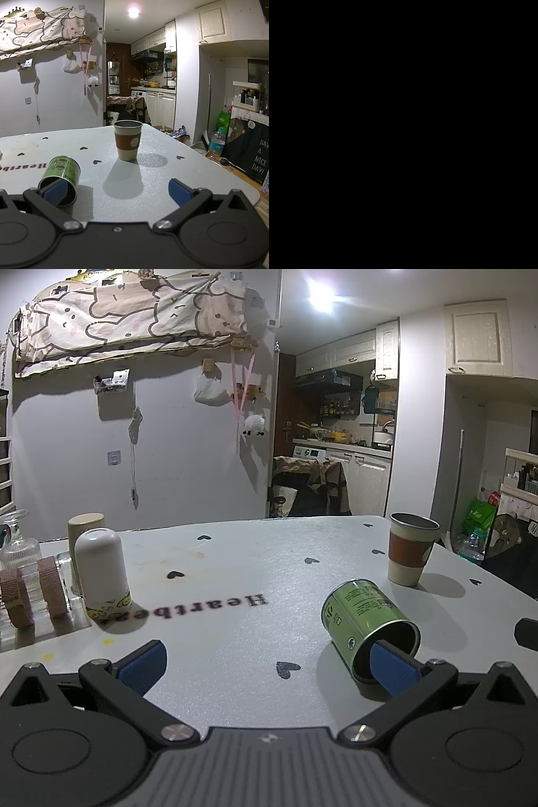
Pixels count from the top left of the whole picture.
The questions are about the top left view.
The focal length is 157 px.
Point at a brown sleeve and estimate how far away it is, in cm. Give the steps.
Location: (128, 143)
Endpoints: (115, 141), (139, 141)
Apparent size = 139 - 115 = 24 px
Real size ≈ 6.5 cm
Distance = focal length * real size / apparent size = 157 * 6.5 / 24 = 42.5 cm
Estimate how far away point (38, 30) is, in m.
0.937
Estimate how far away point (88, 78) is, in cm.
123.5
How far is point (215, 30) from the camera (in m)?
1.053
